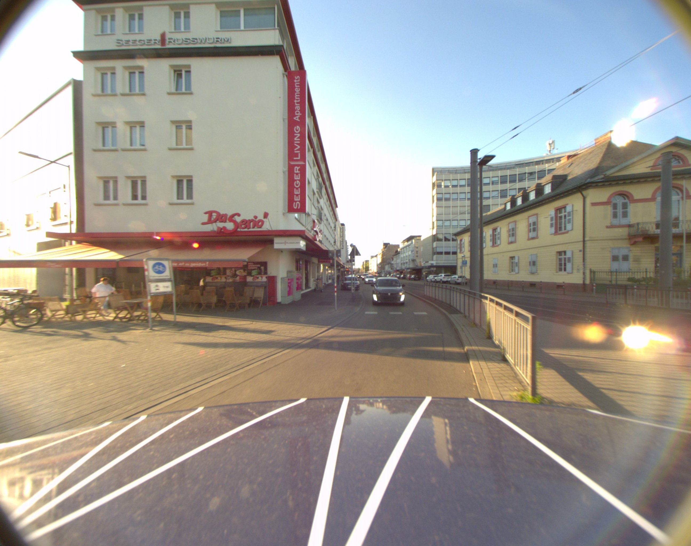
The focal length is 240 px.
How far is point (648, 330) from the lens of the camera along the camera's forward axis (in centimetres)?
685

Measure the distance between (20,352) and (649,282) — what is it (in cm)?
3377

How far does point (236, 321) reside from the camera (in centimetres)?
888

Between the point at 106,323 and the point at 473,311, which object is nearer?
the point at 473,311

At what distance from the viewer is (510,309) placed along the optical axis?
10980 mm

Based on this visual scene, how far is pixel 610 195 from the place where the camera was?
19380 millimetres

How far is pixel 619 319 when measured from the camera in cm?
857

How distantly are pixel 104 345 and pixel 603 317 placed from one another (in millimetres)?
15710

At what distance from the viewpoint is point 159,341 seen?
6396 mm

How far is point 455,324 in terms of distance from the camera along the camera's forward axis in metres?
7.80

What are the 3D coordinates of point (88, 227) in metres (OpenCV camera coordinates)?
(-13.43, -2.52, 12.63)

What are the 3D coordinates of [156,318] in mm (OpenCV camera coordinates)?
(-6785, 1511, 8644)

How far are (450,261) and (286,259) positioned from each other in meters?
52.6

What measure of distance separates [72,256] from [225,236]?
653cm

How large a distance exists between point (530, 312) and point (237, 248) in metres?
13.1

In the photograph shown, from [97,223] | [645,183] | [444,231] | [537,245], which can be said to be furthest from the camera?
[444,231]

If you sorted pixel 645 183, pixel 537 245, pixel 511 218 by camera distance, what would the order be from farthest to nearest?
pixel 511 218 > pixel 537 245 > pixel 645 183

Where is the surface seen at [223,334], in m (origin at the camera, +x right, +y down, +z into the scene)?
(-3.65, 1.73, 7.18)

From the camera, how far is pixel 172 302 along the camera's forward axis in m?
10.7

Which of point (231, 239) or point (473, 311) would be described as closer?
point (473, 311)

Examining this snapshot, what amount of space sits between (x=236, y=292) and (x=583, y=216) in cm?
2727

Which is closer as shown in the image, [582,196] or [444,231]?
[582,196]

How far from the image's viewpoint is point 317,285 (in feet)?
71.3
